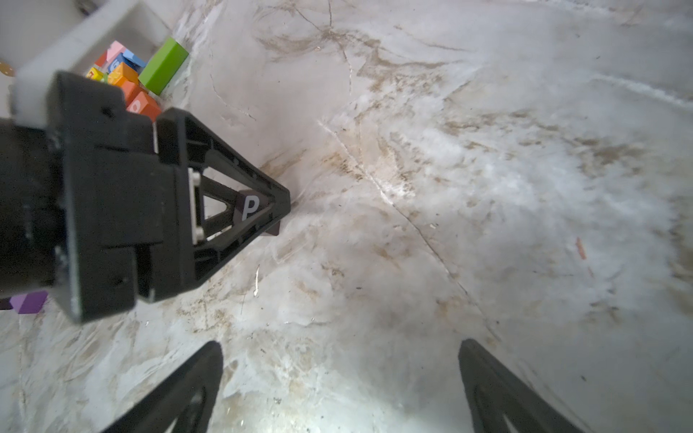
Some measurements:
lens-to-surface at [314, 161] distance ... 0.18m
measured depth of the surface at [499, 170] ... 0.13m
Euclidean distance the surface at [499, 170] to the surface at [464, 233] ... 0.04m
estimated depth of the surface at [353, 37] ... 0.19m
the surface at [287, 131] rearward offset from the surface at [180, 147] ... 0.09m
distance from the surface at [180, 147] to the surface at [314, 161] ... 0.09m
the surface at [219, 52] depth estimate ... 0.26m
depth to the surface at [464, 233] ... 0.13m
